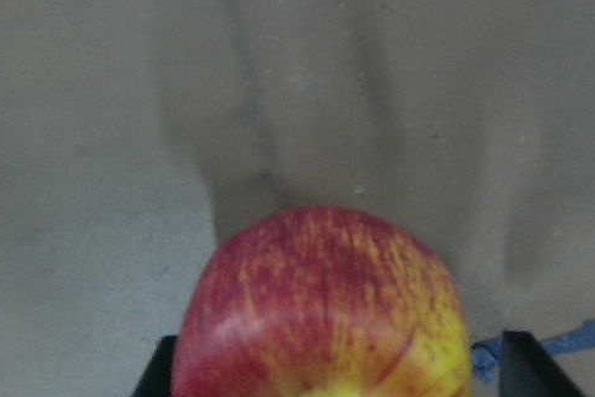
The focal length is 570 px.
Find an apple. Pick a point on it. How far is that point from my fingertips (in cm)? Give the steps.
Where the fingertips would meet: pixel (344, 354), depth ≈ 16.0 cm
Apple: pixel (325, 314), depth ≈ 10.8 cm
Ahead = object depth − fingertip depth = 10.8 − 16.0 = -5.2 cm
Right of the fingertips ≈ -0.7 cm
Down from the fingertips ≈ -2.7 cm
Straight-line distance = √(ahead² + right² + down²) = √((-5.2)² + (-0.7)² + (-2.7)²) = 5.9 cm
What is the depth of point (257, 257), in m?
0.123
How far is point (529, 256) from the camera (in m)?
0.165
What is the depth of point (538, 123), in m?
0.154
